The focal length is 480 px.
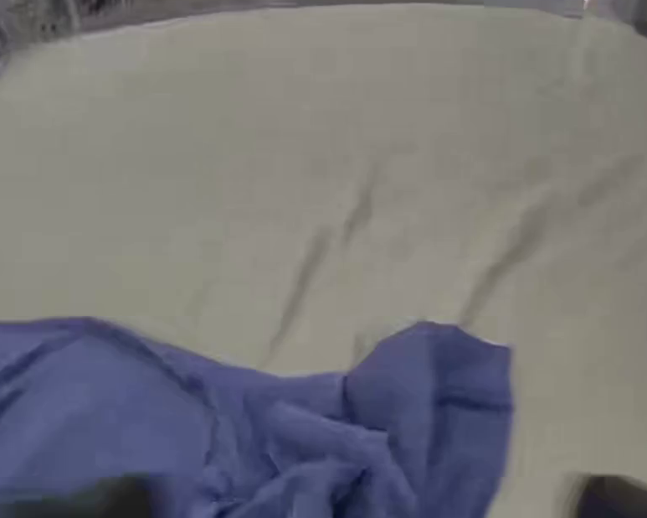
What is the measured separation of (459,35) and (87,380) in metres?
0.94

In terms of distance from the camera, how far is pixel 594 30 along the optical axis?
3.122 feet

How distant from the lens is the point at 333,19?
105.9 centimetres

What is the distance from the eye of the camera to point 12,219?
567 millimetres

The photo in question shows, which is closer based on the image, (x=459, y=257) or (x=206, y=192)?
(x=459, y=257)

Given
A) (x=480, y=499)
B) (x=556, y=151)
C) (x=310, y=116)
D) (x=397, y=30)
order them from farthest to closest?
(x=397, y=30) → (x=310, y=116) → (x=556, y=151) → (x=480, y=499)

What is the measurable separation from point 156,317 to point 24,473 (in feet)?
0.59

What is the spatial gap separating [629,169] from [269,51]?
28.11 inches

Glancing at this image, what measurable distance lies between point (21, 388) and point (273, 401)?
0.783 feet

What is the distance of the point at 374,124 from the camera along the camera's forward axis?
63.7 cm

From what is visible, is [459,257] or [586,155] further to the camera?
[586,155]

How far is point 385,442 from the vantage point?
27.5 centimetres

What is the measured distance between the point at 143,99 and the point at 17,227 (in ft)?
1.19

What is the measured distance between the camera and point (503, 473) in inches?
11.13

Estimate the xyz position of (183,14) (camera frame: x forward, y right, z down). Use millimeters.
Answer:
(3438, -1158, -1960)

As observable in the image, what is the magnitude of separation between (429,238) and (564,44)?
2.373 feet

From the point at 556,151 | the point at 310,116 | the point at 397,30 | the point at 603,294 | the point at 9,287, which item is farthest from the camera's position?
the point at 397,30

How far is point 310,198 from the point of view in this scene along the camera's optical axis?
0.52 metres

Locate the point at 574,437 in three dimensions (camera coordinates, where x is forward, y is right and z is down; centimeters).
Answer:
(29.2, 17.7, 12.8)

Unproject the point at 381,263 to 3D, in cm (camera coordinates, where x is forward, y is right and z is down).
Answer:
(43.7, 5.3, 0.4)

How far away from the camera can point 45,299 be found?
44.5cm

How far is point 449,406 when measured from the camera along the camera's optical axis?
12.32 inches
